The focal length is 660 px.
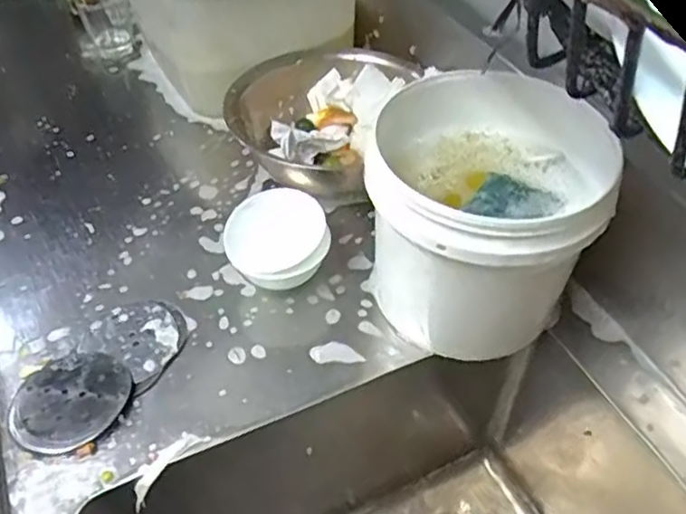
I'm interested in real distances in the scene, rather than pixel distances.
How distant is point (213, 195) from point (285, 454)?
356 millimetres

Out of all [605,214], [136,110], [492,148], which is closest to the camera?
[605,214]

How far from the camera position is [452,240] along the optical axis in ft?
1.763

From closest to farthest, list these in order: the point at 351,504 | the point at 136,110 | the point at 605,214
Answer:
the point at 605,214, the point at 351,504, the point at 136,110

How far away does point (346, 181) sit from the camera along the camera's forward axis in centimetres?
79.8

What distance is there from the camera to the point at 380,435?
0.740 m

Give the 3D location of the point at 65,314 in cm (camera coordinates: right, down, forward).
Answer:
(-30.0, 6.2, 71.8)

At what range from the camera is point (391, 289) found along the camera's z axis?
67.6 cm

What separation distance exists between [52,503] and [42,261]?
31.8 centimetres

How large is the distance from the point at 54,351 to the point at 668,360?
616 mm

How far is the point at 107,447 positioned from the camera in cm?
60.2

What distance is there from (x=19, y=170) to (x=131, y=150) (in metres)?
0.149

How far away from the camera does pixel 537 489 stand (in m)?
0.866

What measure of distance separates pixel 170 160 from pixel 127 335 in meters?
0.325

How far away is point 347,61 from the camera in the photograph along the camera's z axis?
3.031ft

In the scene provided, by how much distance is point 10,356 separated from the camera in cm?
68.1

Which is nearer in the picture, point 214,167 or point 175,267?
point 175,267

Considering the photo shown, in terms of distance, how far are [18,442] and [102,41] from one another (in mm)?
724

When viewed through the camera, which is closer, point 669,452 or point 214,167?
point 669,452

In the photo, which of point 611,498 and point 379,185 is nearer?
point 379,185

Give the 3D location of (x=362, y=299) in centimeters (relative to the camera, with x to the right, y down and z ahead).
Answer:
(2.1, 4.6, 71.8)

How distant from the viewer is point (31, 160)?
3.006 feet

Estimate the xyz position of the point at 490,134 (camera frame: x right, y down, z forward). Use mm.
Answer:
(156, -130, 705)
